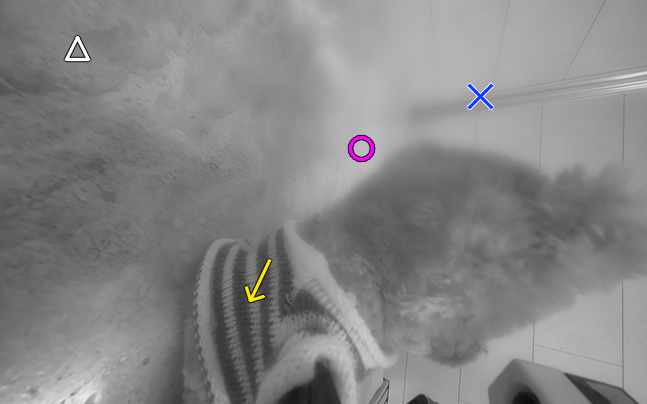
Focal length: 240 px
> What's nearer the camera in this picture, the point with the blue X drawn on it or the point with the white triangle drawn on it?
The point with the white triangle drawn on it
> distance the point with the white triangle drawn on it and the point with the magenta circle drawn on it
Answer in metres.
0.336 m
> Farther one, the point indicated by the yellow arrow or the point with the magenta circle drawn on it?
The point with the magenta circle drawn on it
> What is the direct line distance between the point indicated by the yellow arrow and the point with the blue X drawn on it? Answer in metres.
0.812 m
